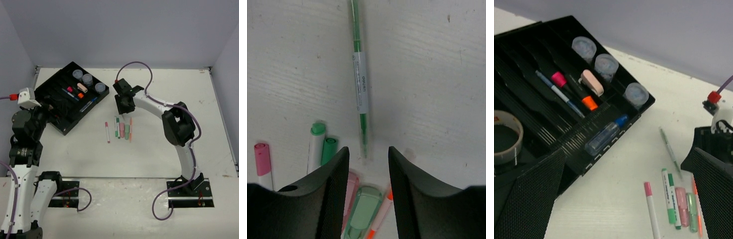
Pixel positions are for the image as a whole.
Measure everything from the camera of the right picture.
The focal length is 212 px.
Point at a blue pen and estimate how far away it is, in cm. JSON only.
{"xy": [559, 93], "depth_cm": 47.1}
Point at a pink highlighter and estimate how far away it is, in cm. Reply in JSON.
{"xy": [682, 206], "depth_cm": 47.6}
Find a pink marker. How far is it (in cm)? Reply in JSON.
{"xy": [559, 79], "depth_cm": 48.0}
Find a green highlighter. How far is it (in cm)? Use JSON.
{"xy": [692, 211], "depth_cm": 48.0}
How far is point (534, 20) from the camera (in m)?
0.578
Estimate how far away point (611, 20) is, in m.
0.594
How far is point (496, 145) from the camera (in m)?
0.373
